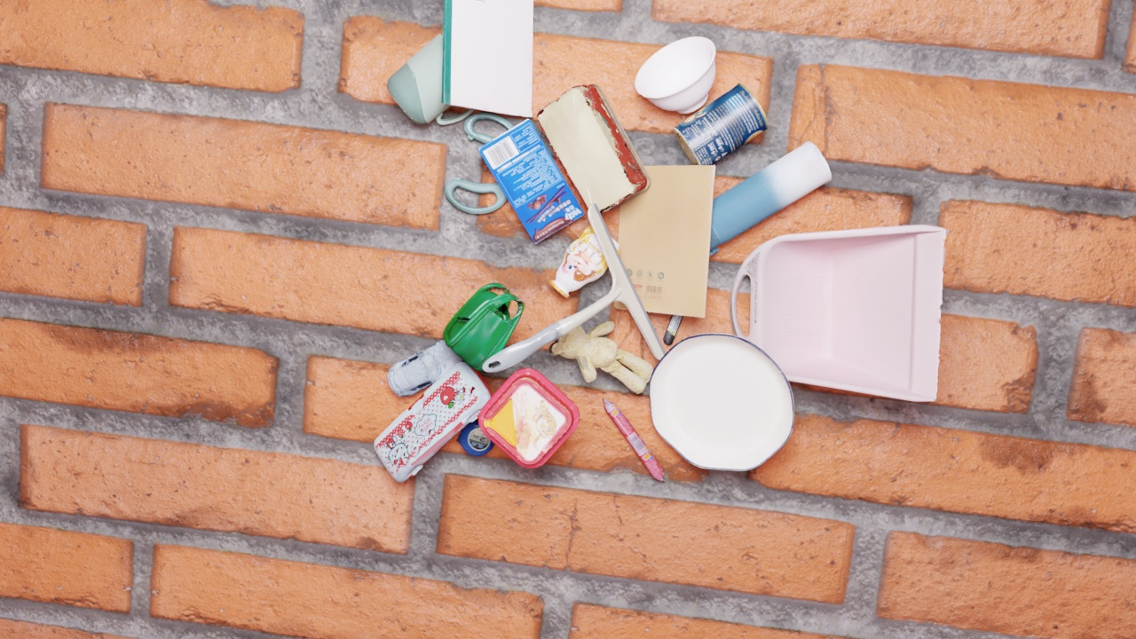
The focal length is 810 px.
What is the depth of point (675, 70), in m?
1.093
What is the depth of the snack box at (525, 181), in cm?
116.3
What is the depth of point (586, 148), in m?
1.088
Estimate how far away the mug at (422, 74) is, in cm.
115.2
